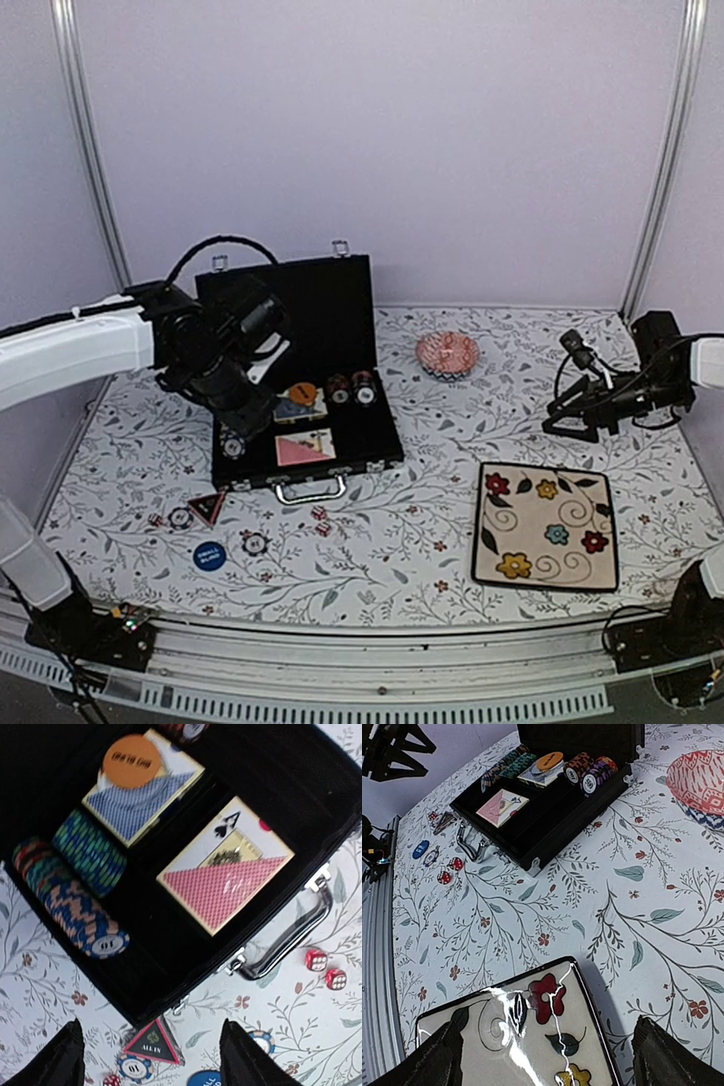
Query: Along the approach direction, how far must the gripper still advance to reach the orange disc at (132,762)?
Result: 16.2 centimetres.
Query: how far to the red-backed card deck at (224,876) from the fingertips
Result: 13.5 centimetres, roughly.
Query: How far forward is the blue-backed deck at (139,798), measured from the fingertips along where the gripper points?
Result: I'd say 15.8 centimetres.
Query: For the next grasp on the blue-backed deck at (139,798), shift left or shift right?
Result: It's left for the blue-backed deck at (139,798).
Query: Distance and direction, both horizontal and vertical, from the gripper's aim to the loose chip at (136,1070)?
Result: Shift 1.7 centimetres left and 18.5 centimetres down.
